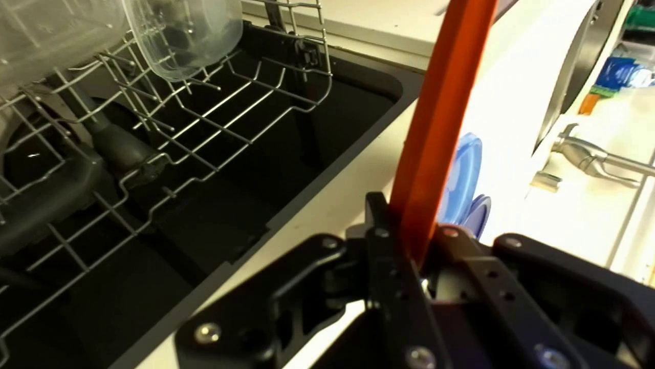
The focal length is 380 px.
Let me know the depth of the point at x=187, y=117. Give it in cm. 54.7 cm
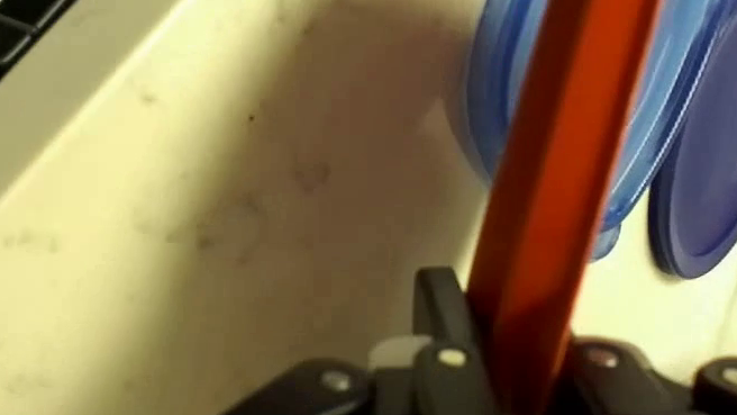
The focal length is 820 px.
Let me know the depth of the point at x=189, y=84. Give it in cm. 21.0 cm
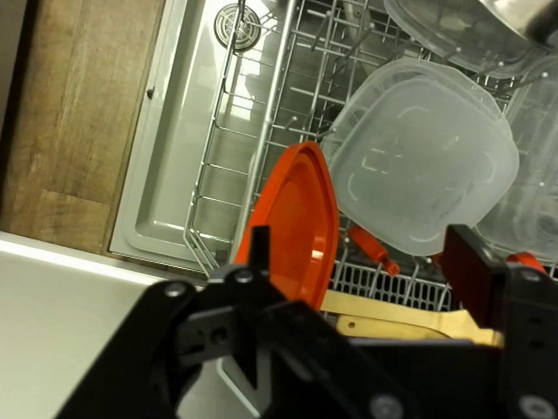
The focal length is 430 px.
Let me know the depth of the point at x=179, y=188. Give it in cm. 79.1 cm
